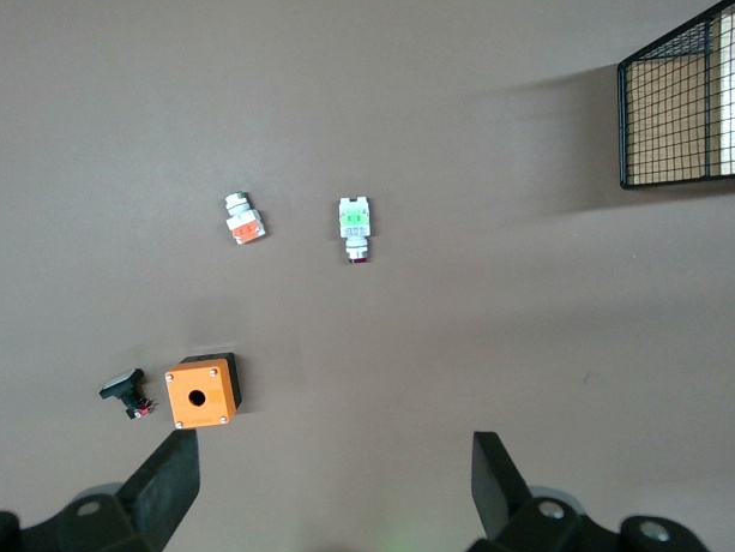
Tell me the distance from the viewpoint to the spot at <548, 415>.
1: 138.1 cm 2: 65.1 cm 3: 14.4 cm 4: 30.6 cm
2
Work out how far the spot at <333, 23> is from the camera's viewpoint.
1: 117.7 cm 2: 14.2 cm 3: 58.1 cm 4: 28.7 cm
3
How far does the camera sit from the spot at <409, 545>?
1: 30.6 cm 2: 20.5 cm 3: 45.7 cm 4: 68.4 cm
4
How far into the scene is the spot at <248, 241>, counting from the camera?
1: 136.4 cm 2: 299.4 cm 3: 62.1 cm
3
Camera distance of the spot at <668, 468>?
1: 115.0 cm 2: 65.9 cm 3: 37.8 cm
2
So is the spot at <477, 63> further from the camera than 93 cm, would you say?
1: No 2: Yes
1
Guess how far the spot at <654, 292> is from the lens.
1: 33.2 cm 2: 62.4 cm 3: 117.4 cm
2
